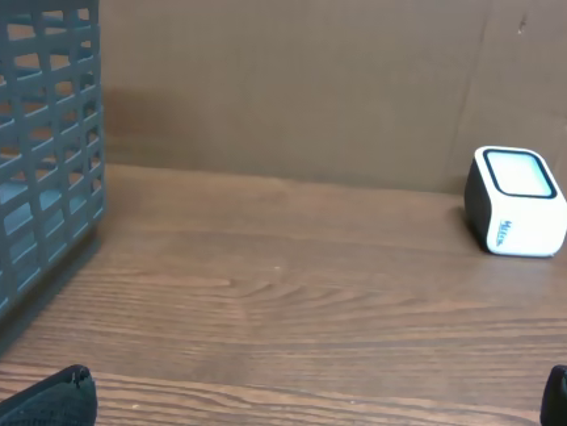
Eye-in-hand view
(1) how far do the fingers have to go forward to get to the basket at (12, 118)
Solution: 19.8 cm.
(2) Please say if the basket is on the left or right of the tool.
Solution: Left.
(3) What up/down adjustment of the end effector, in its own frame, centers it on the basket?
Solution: Up: 2.3 cm.
